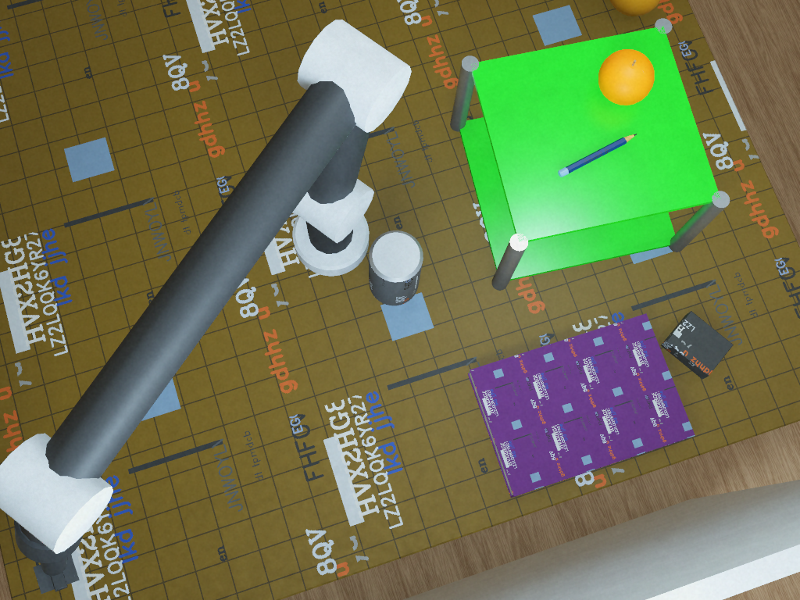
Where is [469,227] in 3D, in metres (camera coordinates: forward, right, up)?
(1.323, 0.094, 0.098)

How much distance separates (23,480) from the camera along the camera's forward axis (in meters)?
0.878

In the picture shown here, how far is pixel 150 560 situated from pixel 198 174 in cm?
50.9

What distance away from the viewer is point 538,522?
6.829 ft

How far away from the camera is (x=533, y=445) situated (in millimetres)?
1223

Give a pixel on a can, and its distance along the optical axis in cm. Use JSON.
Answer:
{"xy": [394, 267], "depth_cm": 117.8}

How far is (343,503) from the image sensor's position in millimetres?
1224

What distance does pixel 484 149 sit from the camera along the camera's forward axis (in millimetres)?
1345

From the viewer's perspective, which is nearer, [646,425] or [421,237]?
[646,425]

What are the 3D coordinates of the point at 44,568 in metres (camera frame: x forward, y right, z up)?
(1.031, -0.375, -0.284)

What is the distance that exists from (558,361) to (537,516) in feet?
3.024

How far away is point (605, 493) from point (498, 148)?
3.796ft

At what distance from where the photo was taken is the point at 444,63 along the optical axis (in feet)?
4.542

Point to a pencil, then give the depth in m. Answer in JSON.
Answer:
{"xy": [594, 155], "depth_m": 1.158}

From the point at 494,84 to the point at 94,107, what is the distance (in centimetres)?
56.2

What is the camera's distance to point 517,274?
1.301 m

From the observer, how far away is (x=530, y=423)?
1.229 m

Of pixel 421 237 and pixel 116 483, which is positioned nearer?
pixel 116 483
